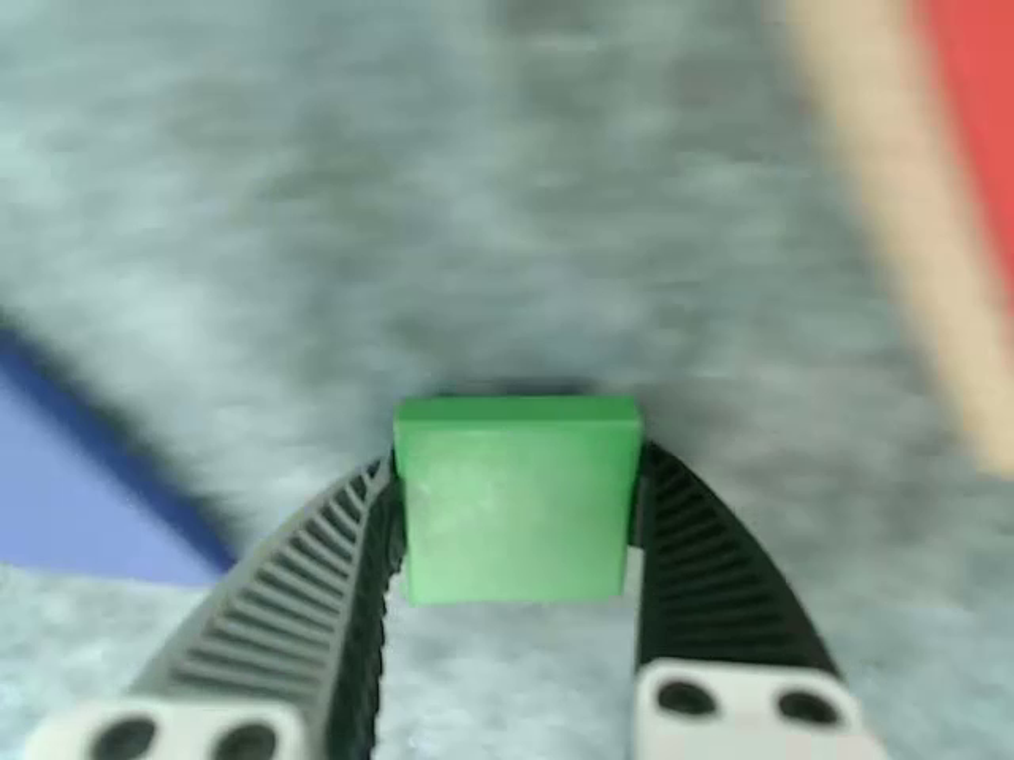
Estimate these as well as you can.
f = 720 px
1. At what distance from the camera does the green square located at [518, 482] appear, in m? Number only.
0.109
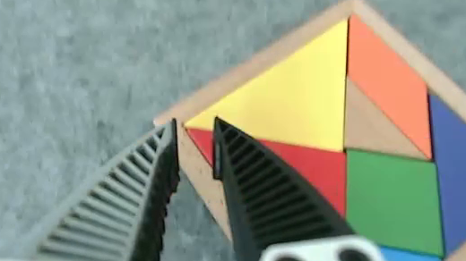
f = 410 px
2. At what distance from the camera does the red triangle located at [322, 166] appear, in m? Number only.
0.166
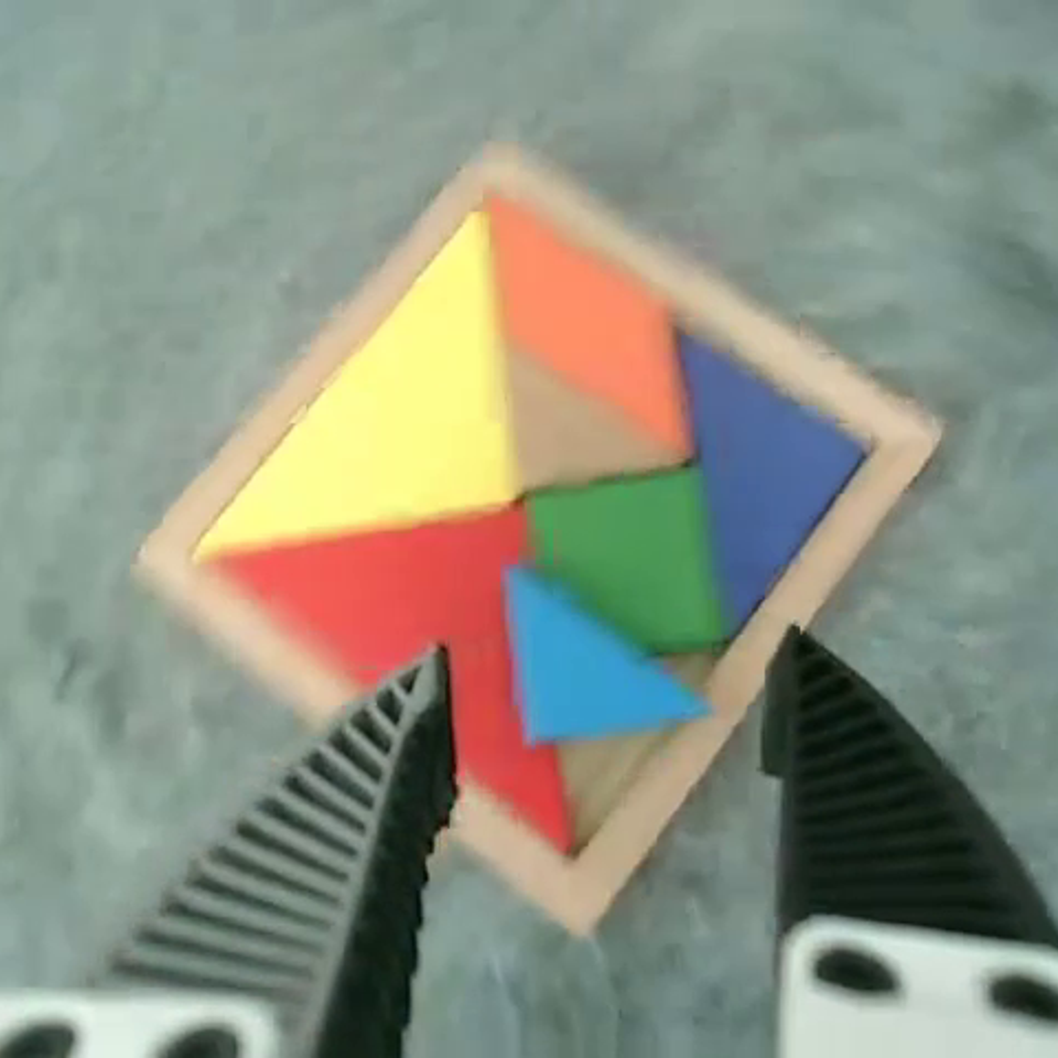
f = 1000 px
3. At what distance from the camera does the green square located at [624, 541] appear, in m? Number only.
0.201
